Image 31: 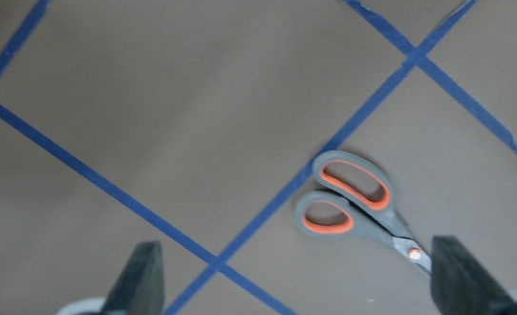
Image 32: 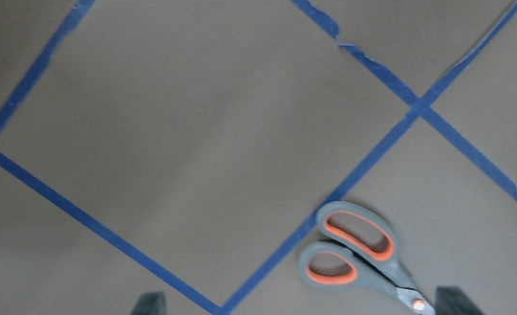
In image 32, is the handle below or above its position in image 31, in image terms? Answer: Below.
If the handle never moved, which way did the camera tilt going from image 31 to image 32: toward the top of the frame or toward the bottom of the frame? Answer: Toward the top of the frame.
